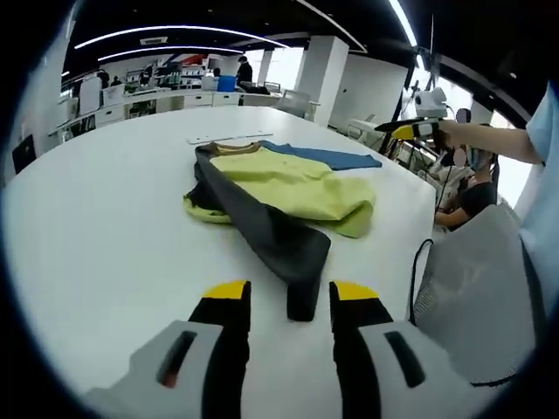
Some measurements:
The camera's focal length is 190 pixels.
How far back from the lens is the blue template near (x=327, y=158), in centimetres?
Roughly 51.4 cm
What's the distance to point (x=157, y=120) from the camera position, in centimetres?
Roughly 60.1 cm
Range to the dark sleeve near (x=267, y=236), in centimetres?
Roughly 19.4 cm
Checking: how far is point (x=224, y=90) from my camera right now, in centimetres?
Roughly 216.0 cm
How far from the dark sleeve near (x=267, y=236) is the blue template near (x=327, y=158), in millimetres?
Roughly 386 mm
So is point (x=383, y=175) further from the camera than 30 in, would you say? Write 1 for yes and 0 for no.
0
